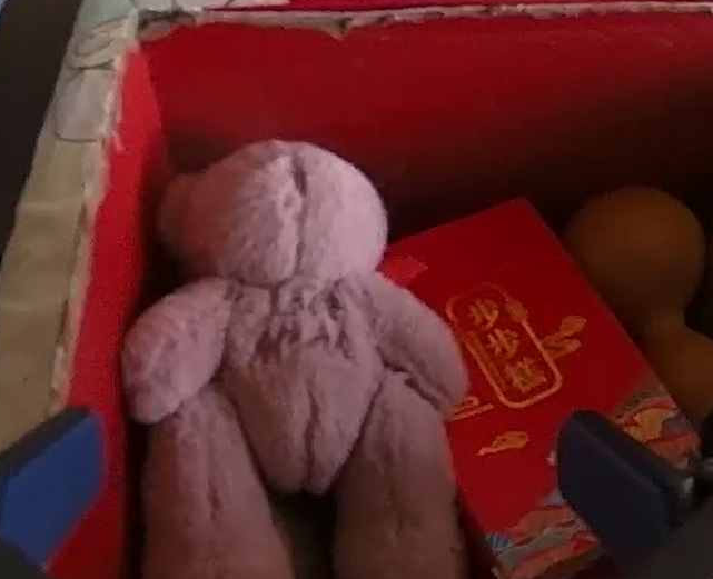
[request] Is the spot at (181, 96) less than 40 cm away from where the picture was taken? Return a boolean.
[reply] True
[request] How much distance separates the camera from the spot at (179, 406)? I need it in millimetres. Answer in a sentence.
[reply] Relative to the camera, the spot at (179, 406) sits at a depth of 214 mm.
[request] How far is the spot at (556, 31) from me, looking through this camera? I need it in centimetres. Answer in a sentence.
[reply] From the lens, the spot at (556, 31) is about 24.9 cm away.
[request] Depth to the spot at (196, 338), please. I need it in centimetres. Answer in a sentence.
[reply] In this image, the depth of the spot at (196, 338) is roughly 21.8 cm.
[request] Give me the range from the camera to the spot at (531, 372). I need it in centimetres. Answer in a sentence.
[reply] Relative to the camera, the spot at (531, 372) sits at a depth of 26.1 cm.
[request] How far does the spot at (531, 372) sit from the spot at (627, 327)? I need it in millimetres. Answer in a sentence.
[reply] Measured point to point, the spot at (627, 327) and the spot at (531, 372) are 54 mm apart.
